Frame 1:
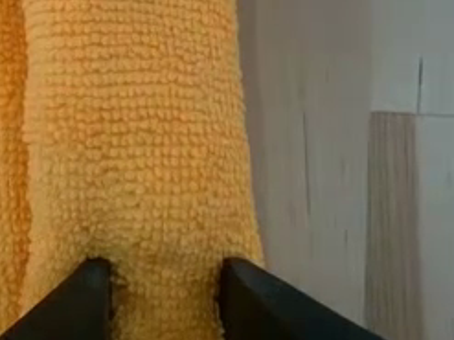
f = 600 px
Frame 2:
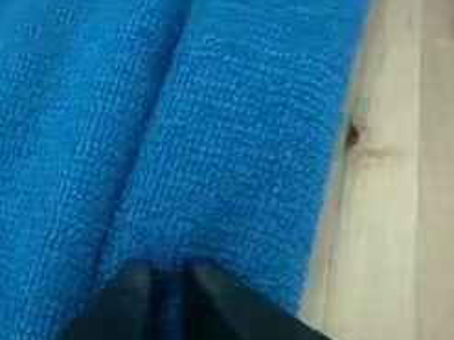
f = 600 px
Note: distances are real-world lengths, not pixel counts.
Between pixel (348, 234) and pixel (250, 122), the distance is 3 cm.
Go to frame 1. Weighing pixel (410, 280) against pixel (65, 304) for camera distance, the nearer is pixel (65, 304).
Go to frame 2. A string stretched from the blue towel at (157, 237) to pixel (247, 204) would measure 2 cm.
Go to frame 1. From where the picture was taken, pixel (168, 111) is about 11 cm away.
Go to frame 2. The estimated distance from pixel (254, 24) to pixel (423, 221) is 5 cm.
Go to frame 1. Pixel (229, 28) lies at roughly 12 cm from the camera.
